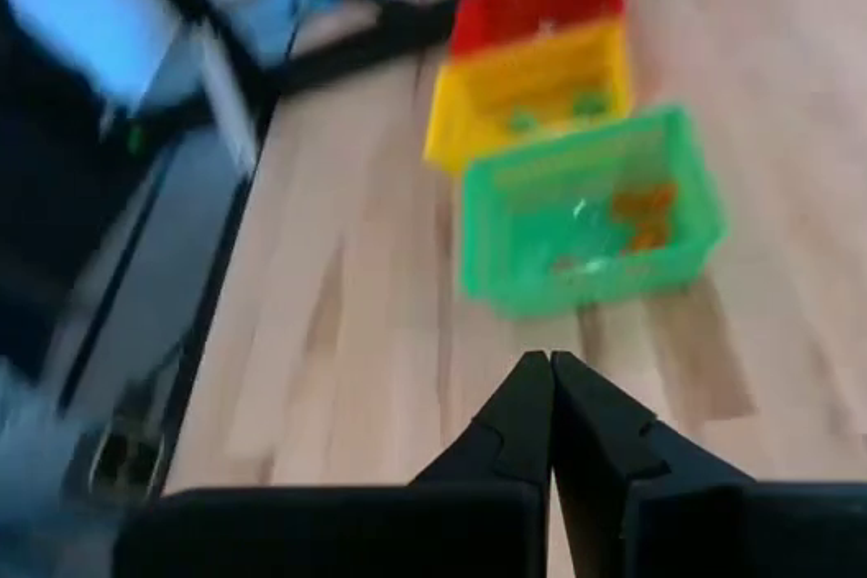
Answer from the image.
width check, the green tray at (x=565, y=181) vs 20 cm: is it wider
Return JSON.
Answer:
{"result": false}
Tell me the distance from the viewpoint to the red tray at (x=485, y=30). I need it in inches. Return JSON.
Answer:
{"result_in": 20.0}
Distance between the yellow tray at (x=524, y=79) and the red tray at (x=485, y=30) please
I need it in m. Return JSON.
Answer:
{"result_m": 0.102}
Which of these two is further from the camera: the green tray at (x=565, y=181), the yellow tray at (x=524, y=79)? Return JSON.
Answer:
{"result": "yellow tray"}
